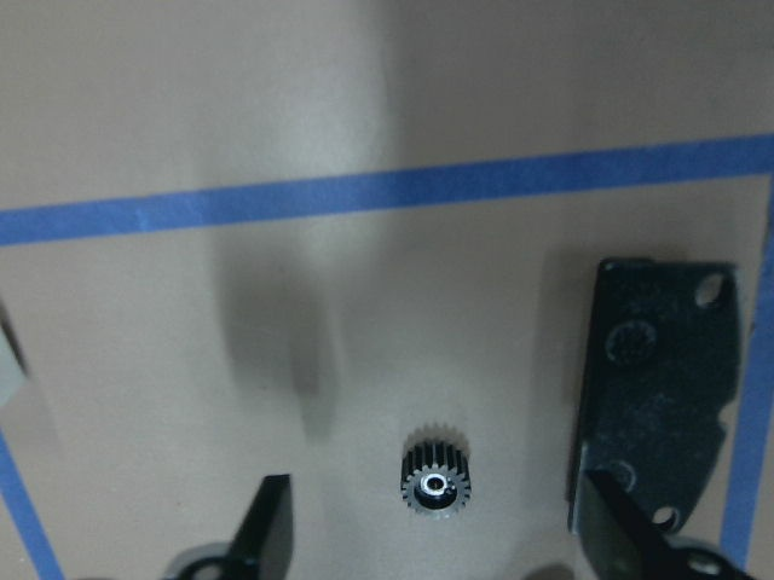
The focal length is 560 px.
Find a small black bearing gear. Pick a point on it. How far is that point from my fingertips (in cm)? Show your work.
Where the fingertips would meet: at (433, 493), depth ~ 16.0 cm
Small black bearing gear: at (433, 477), depth ~ 17.5 cm
Forward = object depth - fingertip depth = 17.5 - 16.0 = 1.5 cm
Right of the fingertips ~ 0.1 cm
Down from the fingertips ~ 0.0 cm
Straight-line distance = sqrt(forward**2 + right**2 + down**2) = sqrt(1.5**2 + 0.1**2 + 0.0**2) = 1.5 cm
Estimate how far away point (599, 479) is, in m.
0.142
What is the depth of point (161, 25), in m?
0.135
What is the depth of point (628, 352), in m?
0.152
